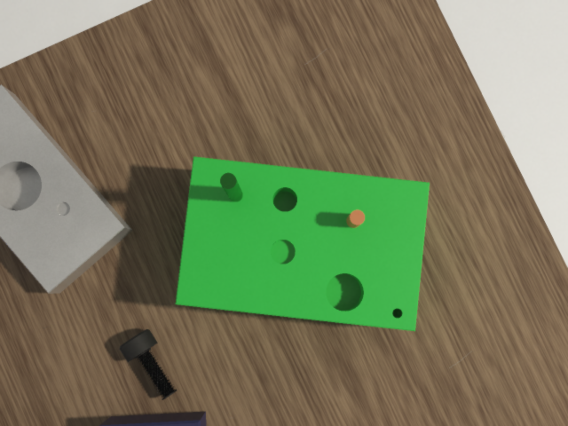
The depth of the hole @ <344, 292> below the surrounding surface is 14 millimeters.
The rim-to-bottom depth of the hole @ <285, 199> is 17 millimeters.
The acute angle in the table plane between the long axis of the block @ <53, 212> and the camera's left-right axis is 49 deg.
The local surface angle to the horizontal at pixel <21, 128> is 0 deg.
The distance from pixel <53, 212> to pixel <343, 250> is 157 millimeters.
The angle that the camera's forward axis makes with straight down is 5 deg.
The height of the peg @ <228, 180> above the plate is 56 millimeters.
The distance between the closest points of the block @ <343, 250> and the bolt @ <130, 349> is 25 millimeters.
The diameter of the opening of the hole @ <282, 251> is 12 millimeters.
